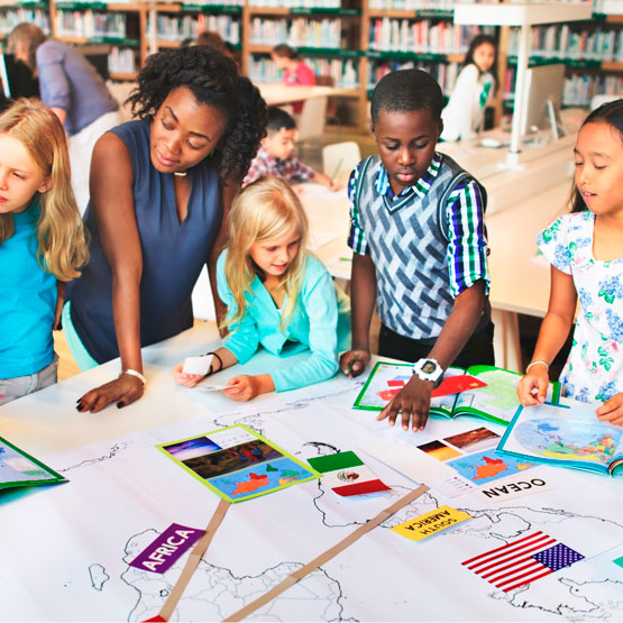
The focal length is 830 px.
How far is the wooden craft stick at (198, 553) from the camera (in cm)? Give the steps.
Edge pixels: (225, 500), (162, 619)
Actual size ≈ 19.3 cm
Apparent size = √((225 − 162)² + (619 − 500)²) = 135 px
Distance = focal length × actual size ÷ apparent size = 830 × 19.3 ÷ 135 = 118.7 cm
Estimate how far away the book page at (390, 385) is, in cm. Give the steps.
Edge pixels: (359, 391), (455, 401)
Actual size ≈ 20.5 cm
Apparent size = √((455 − 359)² + (401 − 391)²) = 97 px
Distance = focal length × actual size ÷ apparent size = 830 × 20.5 ÷ 97 = 175.4 cm
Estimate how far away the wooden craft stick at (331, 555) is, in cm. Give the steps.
Edge pixels: (229, 622), (427, 486)
Actual size ≈ 35.0 cm
Apparent size = √((427 − 229)² + (622 − 486)²) = 240 px
Distance = focal length × actual size ÷ apparent size = 830 × 35.0 ÷ 240 = 121.0 cm
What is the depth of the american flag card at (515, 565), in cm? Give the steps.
Edge pixels: (462, 564), (583, 556)
Actual size ≈ 17.6 cm
Apparent size = √((583 − 462)² + (564 − 556)²) = 121 px
Distance = focal length × actual size ÷ apparent size = 830 × 17.6 ÷ 121 = 120.7 cm
